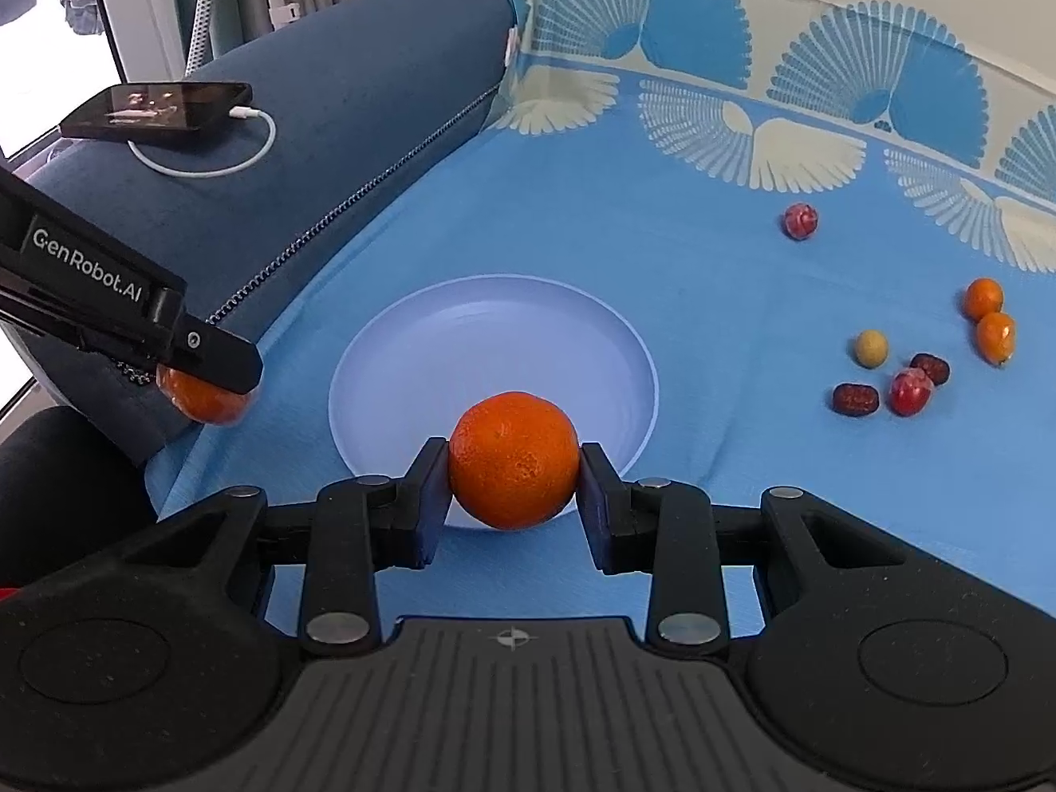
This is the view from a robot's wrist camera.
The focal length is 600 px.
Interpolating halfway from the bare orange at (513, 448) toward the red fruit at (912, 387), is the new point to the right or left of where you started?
Right.

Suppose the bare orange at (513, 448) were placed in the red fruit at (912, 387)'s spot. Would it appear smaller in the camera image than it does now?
Yes.

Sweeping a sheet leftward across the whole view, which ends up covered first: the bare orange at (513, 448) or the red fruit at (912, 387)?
The red fruit.

